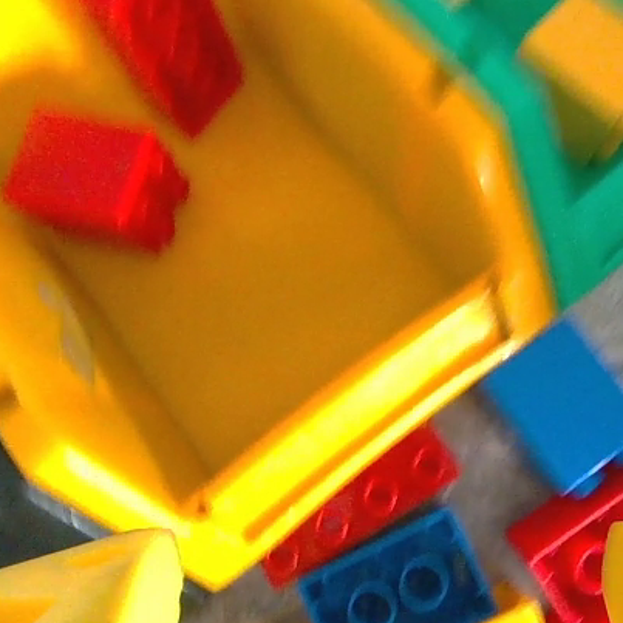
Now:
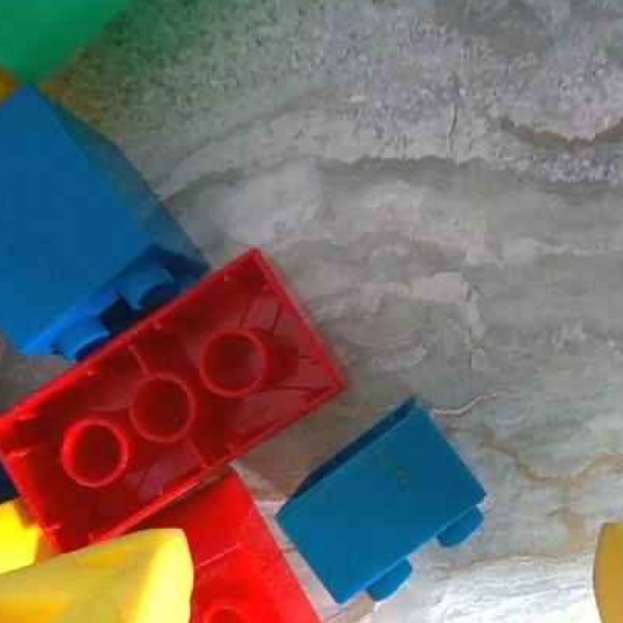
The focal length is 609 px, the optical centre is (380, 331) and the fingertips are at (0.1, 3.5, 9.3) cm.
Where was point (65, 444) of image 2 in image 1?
[577, 565]
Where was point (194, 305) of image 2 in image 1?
out of view
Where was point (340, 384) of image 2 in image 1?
out of view
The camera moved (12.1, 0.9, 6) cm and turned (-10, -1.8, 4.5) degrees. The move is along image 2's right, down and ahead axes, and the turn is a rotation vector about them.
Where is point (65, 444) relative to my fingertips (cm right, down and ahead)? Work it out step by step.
Same point in image 1: (577, 565)
Lens distortion: small
Corrected for the turn = (577, 565) rotated by (10, 1.8, -4.5) degrees = (602, 436)
Parallax in x = 602 - 65 = 537 px
Pixels from centre = 602 - 380 = 222 px
Depth = (focal length · move right - pixels from centre · move ahead) / parallax = (609 · 12.1 - 222 · 6) / 537 = (7368.9 - 1332) / 537 = 6036.9 / 537 = 11.2 cm
Right of the camera = (x - centre x) · depth / focal length = (65 - 380) · 11.2 / 609 = -5.8 cm
Down from the camera = (y - centre y) · depth / focal length = (444 - 331) · 11.2 / 609 = 2.1 cm
From the fingertips = (right, down, depth) - fingertips = (-5.8, 2.1, 11.2) - (0.1, 3.5, 9.3) = (-5.9, -1.4, 1.9) cm
Between the fingers? no
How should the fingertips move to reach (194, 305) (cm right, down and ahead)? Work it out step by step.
Same point in image 1: out of view, so can't triangulate
Depth ≈ 11.7 cm
Right of the camera = (x - centre x) · depth / focal length = (194 - 380) · 11.7 / 609 = -3.6 cm
Down from the camera = (y - centre y) · depth / focal length = (305 - 331) · 11.7 / 609 = -0.5 cm
From the fingertips = (right, down, depth) - fingertips = (-3.6, -0.5, 11.7) - (0.1, 3.5, 9.3) = (-3.7, -4.0, 2.4) cm
Between the fingers? no
